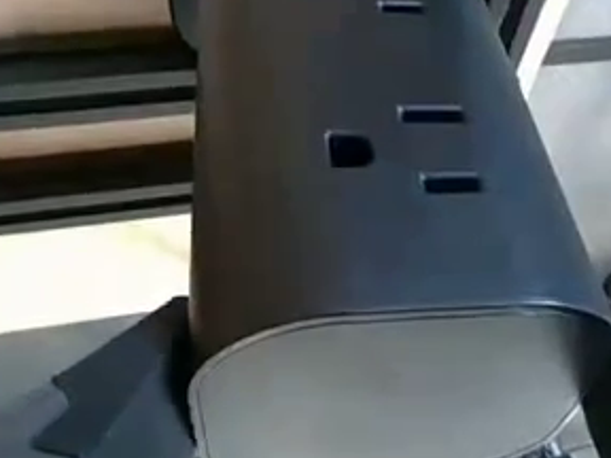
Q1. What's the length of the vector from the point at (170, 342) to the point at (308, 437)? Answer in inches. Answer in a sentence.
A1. The segment joining the point at (170, 342) and the point at (308, 437) has a length of 1.0in.

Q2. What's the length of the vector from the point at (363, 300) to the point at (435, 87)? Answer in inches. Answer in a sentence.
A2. The segment joining the point at (363, 300) and the point at (435, 87) has a length of 1.5in.

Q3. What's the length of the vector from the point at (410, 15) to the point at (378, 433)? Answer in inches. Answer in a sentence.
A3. The segment joining the point at (410, 15) and the point at (378, 433) has a length of 2.6in.

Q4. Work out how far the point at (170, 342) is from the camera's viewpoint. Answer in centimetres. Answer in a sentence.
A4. In this image, the depth of the point at (170, 342) is roughly 8.9cm.

